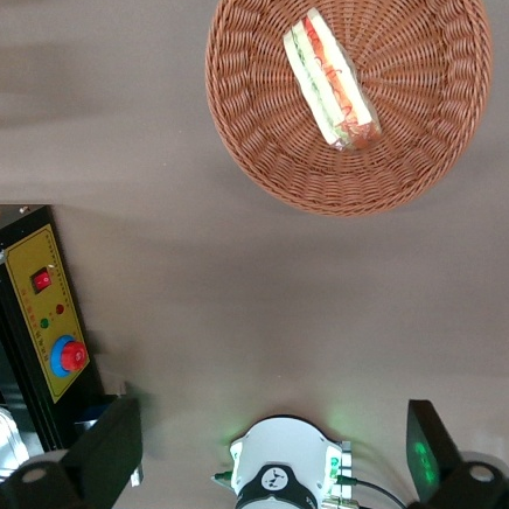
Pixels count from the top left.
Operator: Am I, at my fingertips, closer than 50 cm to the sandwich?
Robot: Yes.
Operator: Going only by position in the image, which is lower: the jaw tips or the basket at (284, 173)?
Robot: The jaw tips.
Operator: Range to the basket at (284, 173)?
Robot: 53.9 cm.
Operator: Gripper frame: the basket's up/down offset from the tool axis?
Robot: Up 9.3 cm.
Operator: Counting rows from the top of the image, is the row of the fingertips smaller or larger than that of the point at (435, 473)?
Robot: Smaller.
